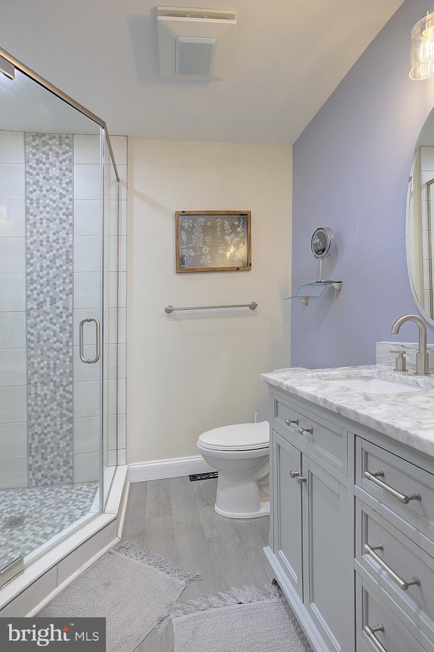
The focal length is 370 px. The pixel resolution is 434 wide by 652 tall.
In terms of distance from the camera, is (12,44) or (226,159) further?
(226,159)

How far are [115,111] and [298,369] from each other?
6.17ft

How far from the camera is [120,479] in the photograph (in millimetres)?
2303

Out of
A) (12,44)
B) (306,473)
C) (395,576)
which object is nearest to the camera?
(395,576)

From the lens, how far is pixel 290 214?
107 inches

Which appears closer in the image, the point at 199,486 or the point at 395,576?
the point at 395,576

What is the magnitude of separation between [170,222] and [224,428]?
1425mm

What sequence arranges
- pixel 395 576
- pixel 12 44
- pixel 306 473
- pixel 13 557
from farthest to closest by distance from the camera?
pixel 12 44, pixel 13 557, pixel 306 473, pixel 395 576

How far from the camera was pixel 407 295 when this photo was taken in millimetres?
1488

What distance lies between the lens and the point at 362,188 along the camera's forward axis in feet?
5.84

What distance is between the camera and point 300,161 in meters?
2.55

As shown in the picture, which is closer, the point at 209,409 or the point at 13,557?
the point at 13,557

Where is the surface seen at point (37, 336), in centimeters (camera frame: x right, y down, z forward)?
(-94, 6, 196)

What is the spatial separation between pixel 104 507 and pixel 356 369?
4.66 ft

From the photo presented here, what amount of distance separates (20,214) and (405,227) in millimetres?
1774

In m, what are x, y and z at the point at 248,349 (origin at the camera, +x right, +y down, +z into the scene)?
(0.23, 0.17, 2.69)

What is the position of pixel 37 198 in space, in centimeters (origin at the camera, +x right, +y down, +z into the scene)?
(-94, -67, 195)

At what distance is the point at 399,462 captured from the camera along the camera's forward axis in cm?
74

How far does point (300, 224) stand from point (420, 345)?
1.46 m

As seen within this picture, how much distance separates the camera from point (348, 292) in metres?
1.92

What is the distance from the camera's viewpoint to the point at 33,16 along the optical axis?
150 cm

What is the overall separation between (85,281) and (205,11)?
1333mm

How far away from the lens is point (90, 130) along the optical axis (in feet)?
6.50
